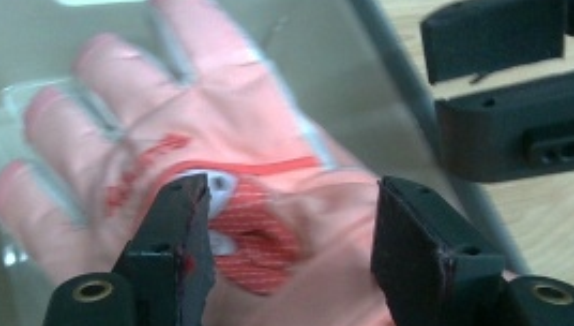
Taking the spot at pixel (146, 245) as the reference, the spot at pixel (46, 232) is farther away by 54mm.
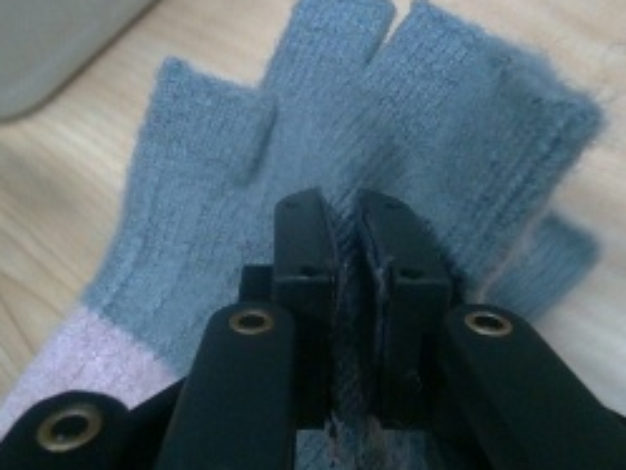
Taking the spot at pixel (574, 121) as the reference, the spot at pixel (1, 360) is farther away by 77mm.
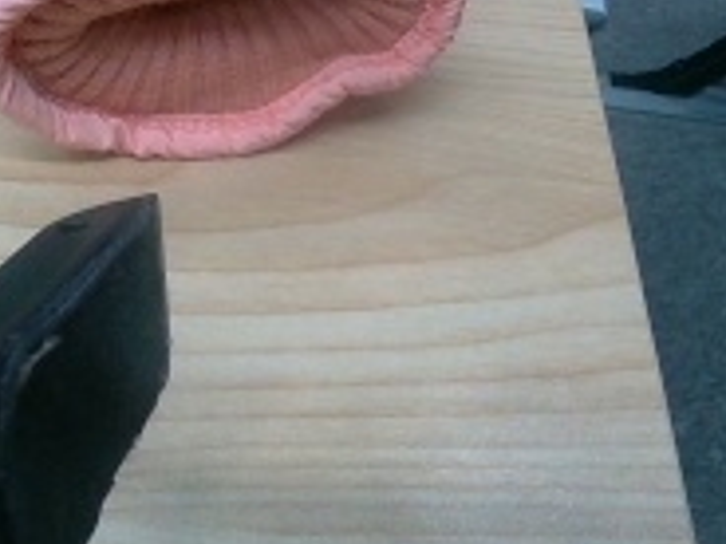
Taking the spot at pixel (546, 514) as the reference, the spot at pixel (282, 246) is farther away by 36mm.
